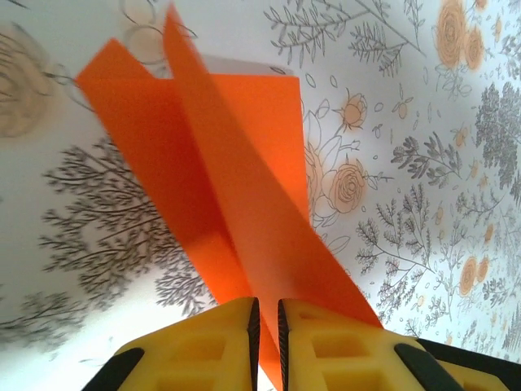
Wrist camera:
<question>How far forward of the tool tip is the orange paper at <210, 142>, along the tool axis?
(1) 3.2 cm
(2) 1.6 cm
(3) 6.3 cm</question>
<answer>1</answer>
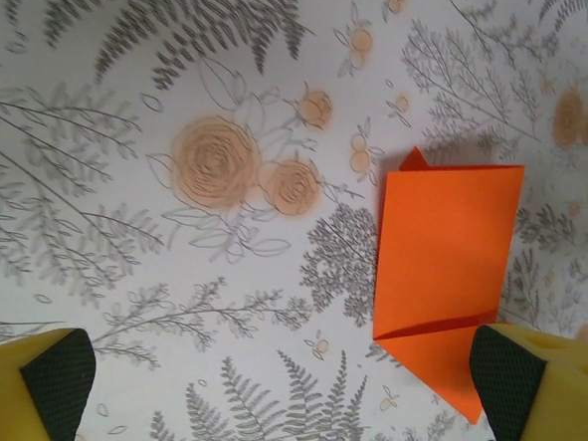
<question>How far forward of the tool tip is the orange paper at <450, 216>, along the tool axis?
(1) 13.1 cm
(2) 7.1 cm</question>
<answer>1</answer>
